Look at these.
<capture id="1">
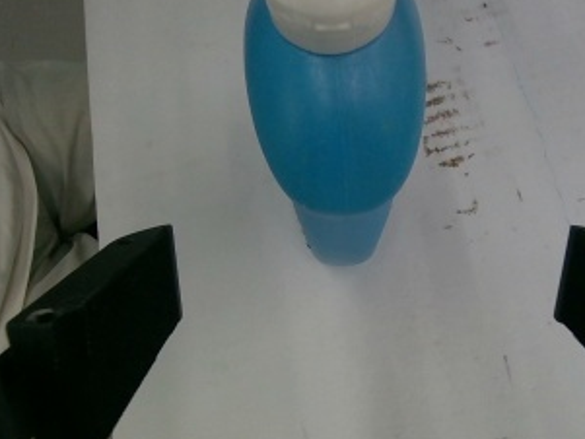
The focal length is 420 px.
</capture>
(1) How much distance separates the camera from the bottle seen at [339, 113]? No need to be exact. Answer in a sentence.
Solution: Its depth is about 11 centimeters.
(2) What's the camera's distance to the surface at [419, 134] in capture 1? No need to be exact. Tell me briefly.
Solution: 12 centimeters from the camera.
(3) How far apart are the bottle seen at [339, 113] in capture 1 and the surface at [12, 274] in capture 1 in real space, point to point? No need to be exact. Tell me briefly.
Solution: roughly 42 centimeters
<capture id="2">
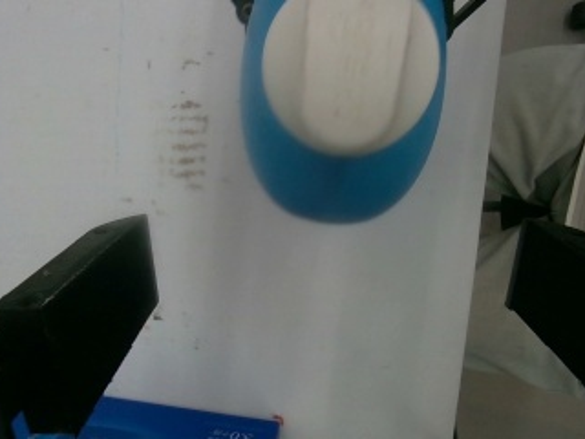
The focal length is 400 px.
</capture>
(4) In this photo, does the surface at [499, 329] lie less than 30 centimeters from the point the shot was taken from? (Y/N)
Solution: N
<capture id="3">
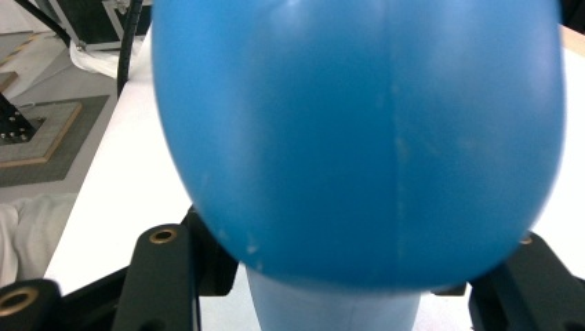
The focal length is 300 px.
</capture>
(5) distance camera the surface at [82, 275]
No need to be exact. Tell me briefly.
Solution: Roughly 18 centimeters from the viewpoint.
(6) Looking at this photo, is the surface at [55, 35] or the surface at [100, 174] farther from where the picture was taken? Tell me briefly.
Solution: Looks like the surface at [55, 35].
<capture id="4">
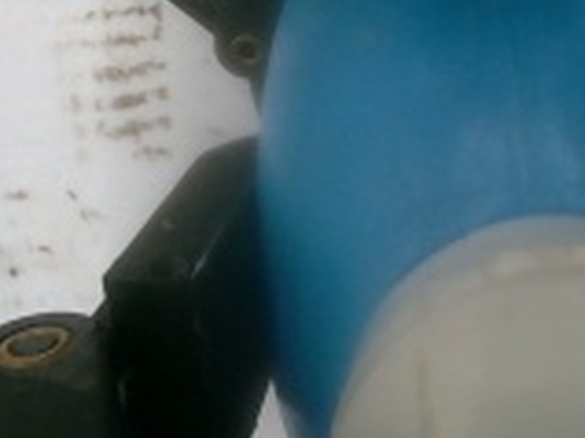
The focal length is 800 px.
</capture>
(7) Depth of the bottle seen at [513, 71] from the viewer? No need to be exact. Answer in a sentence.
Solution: The depth is 7 centimeters.
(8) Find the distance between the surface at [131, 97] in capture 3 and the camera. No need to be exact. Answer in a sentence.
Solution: It's 32 centimeters away.
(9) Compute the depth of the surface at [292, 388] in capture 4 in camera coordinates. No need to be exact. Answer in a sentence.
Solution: It's roughly 9 centimeters from the lens.
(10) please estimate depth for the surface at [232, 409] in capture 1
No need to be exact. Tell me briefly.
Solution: Roughly 25 centimeters from the viewpoint.
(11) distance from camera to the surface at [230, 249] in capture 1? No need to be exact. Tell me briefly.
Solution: Approximately 28 centimeters.
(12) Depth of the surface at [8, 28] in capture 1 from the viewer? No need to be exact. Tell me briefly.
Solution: 113 centimeters from the camera.
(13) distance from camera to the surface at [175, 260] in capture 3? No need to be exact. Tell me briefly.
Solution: 7 centimeters, roughly.
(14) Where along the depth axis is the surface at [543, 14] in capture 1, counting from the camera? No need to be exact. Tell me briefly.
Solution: Estimated at 29 centimeters.
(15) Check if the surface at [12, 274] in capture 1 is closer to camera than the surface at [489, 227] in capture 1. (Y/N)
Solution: N
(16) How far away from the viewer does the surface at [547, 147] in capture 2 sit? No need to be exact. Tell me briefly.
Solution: 42 centimeters or so.
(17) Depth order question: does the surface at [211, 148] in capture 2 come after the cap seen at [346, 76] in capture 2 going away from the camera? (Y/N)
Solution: Y
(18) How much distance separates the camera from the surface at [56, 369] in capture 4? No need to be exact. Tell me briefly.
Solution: Close to 7 centimeters.
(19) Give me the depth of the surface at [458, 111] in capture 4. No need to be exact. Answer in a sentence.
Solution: I'd say 7 centimeters.
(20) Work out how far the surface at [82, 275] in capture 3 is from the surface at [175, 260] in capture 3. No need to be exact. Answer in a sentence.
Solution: It comes to 16 centimeters.
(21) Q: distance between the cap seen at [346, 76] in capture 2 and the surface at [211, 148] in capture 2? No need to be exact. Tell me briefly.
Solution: Straight line: 27 centimeters.
